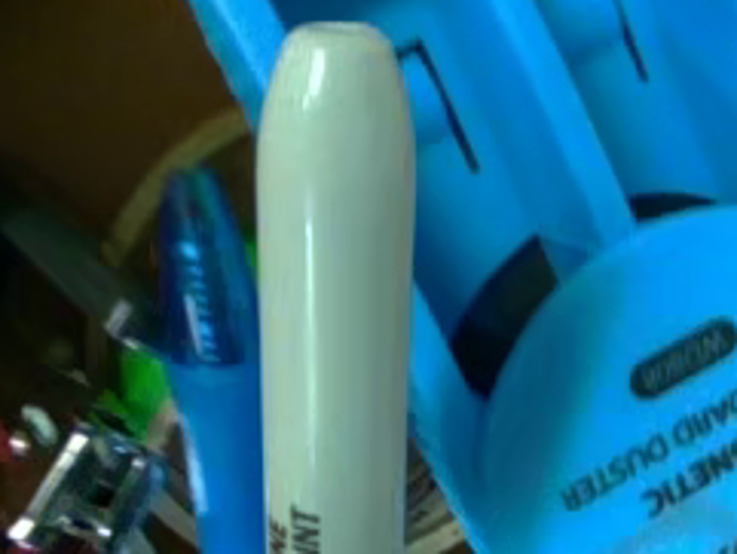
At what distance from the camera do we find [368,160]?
0.224 ft

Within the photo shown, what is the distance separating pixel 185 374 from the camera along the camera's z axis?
0.091m

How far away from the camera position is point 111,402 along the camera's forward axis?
0.102 metres

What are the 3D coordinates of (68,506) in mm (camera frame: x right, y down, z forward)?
(-30, 23, 96)

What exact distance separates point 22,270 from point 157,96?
6.9 centimetres

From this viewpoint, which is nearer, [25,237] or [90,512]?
[90,512]

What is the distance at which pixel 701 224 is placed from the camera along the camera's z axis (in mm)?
104

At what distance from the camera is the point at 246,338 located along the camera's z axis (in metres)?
0.091

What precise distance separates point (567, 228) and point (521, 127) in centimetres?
1.2

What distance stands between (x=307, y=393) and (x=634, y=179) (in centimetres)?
5.8

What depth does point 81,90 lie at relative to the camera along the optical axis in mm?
183

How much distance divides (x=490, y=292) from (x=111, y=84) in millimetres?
99

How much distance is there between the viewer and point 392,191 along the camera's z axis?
70 mm

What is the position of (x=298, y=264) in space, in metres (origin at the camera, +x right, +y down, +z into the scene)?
(-0.005, -0.001, 0.069)

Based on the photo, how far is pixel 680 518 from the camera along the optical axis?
0.108 metres

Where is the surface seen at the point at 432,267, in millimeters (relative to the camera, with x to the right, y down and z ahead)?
(7, -1, 114)

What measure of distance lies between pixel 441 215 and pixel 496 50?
0.020 metres

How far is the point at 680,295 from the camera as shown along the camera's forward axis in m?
0.104

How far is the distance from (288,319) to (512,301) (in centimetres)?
4.7
